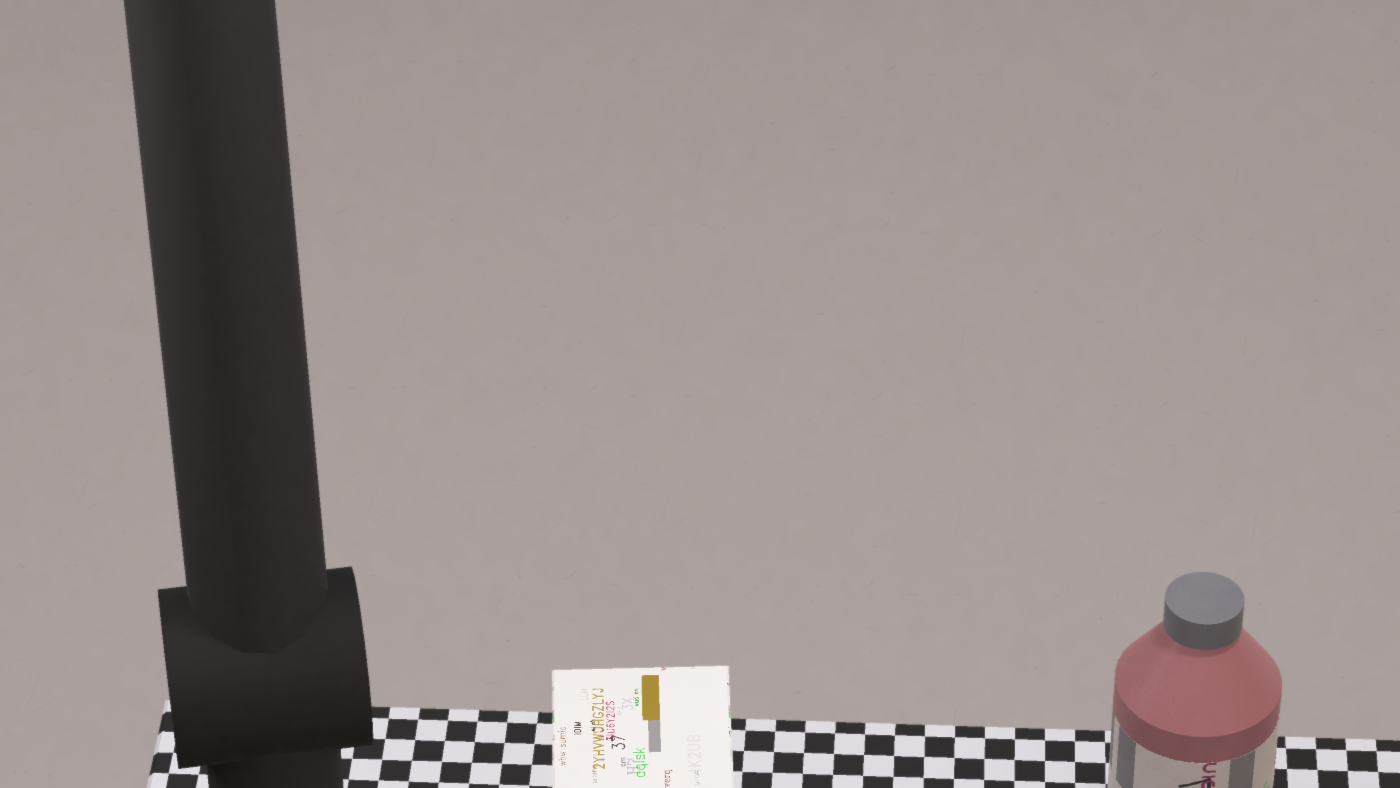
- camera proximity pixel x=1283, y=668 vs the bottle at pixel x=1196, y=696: the bottle at pixel x=1196, y=696
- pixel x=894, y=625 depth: 2.97 m
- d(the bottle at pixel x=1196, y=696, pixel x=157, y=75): 0.48 m
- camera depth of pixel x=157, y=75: 1.56 m
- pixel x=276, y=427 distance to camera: 1.62 m
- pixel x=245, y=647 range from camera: 1.66 m
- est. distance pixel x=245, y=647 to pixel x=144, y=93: 0.21 m
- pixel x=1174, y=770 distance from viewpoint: 1.79 m
